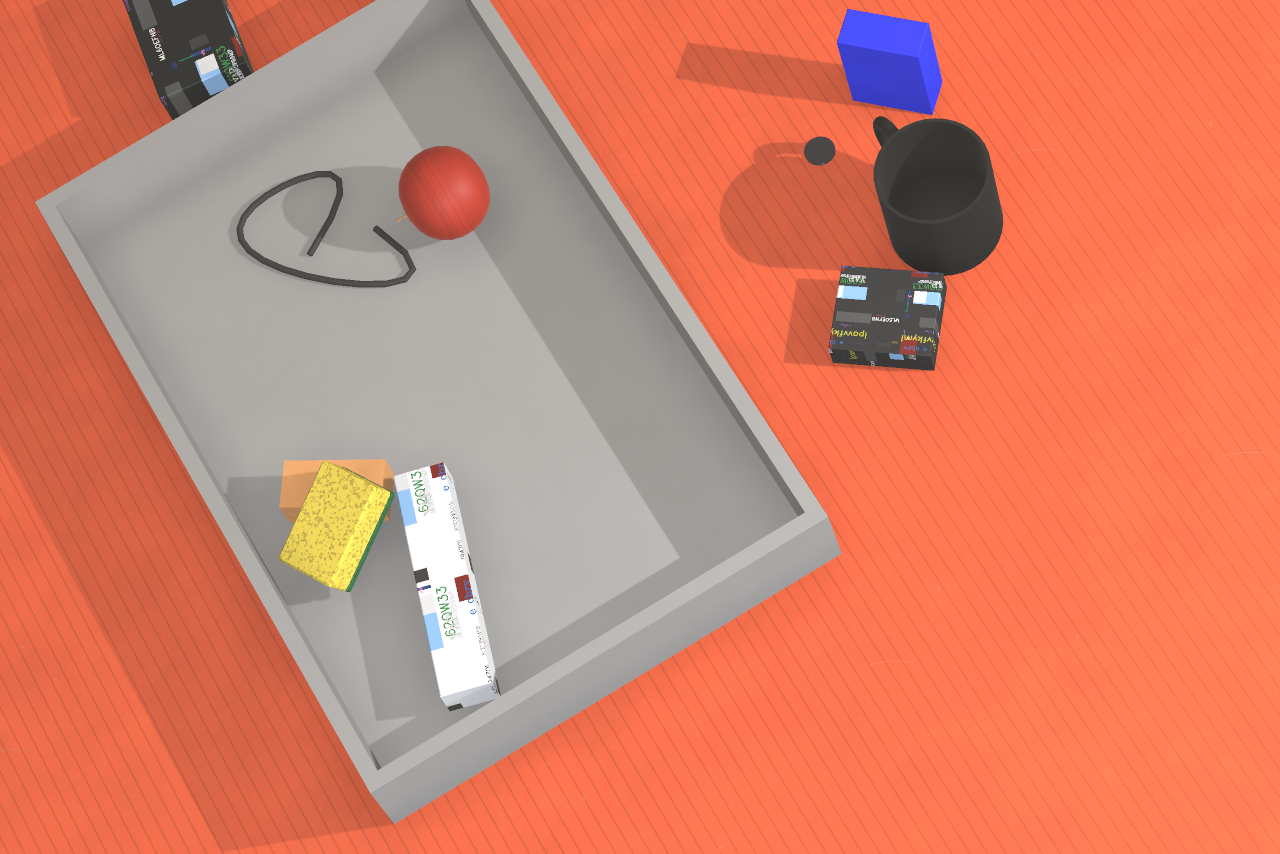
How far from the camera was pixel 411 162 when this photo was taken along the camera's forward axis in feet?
10.356

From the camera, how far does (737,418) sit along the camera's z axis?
3058 mm

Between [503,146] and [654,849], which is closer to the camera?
[654,849]

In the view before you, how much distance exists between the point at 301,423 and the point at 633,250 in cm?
30.6

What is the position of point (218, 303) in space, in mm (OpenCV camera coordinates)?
(-344, -101, 3213)

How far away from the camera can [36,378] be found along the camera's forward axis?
321.9cm

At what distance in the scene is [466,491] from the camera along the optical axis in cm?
310.3

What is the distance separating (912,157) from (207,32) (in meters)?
0.607

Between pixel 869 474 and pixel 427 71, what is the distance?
53.0cm

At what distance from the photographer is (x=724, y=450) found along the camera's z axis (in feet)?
10.094

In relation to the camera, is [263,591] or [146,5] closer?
[263,591]

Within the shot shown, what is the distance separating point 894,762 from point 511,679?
306mm

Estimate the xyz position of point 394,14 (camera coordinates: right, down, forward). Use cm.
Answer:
(-20.1, -33.7, 322.2)

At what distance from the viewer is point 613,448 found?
3.095 meters

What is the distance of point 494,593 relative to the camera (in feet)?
10.052

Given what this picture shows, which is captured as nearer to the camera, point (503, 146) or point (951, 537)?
point (951, 537)

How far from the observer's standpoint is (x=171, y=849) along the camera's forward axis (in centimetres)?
303.0

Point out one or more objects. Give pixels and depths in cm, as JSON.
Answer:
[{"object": "sponge", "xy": [336, 526], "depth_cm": 305.4}, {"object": "mug", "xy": [937, 194], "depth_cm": 313.1}]
